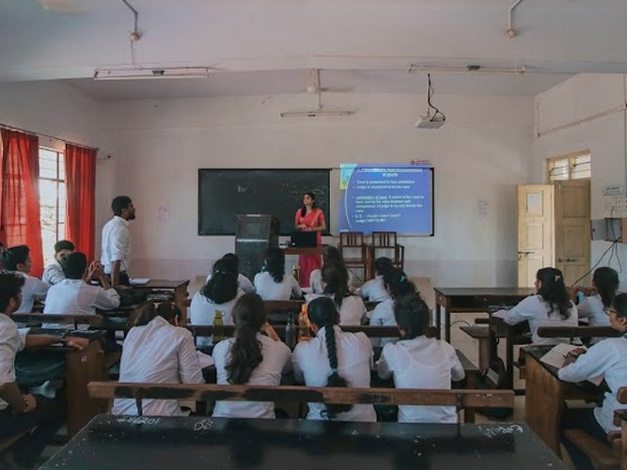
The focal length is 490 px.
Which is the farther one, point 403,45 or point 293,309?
point 403,45

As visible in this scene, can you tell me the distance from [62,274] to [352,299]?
2565mm

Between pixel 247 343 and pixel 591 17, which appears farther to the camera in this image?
pixel 591 17

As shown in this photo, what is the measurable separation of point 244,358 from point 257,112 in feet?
22.8

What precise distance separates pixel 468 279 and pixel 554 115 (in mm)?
3023

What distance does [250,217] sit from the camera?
6.85 m

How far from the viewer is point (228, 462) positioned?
1396 mm

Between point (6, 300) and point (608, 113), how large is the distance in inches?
270

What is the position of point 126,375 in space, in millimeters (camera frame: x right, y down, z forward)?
(-837, 629, 2182)

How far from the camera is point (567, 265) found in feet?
22.9

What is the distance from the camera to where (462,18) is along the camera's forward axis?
4473 millimetres

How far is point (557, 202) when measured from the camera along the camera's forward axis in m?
7.01

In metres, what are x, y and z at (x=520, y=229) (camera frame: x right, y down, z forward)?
(3.34, -0.08, 7.86)

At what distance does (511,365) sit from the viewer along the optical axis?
355 centimetres

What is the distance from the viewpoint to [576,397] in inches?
96.4

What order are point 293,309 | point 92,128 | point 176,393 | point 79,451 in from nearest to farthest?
point 79,451 → point 176,393 → point 293,309 → point 92,128

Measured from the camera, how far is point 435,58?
4.46m

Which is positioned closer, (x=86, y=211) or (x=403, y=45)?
(x=403, y=45)

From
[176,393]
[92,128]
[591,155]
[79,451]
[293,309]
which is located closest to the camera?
[79,451]

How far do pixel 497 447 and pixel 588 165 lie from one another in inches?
267

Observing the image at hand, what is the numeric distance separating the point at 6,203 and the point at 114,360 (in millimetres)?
3297

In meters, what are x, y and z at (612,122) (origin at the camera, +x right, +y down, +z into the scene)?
(3.81, -1.43, 6.19)

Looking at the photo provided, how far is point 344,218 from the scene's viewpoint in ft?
27.5
